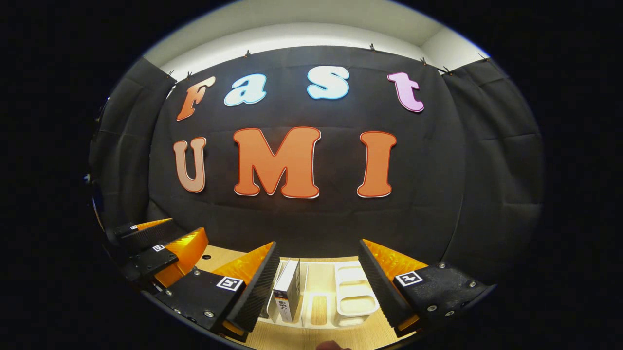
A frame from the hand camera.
### What is the true 3D distance from the spot at [380, 194] to the spot at [319, 92], in centimeters? Round it. Number only.
54

### What's the camera depth reading for the spot at [380, 194], in centimeters? Round it. Number only.
61

### Check whether the distance from the camera to the spot at [223, 229] exceeds 30 centimetres.
Yep.

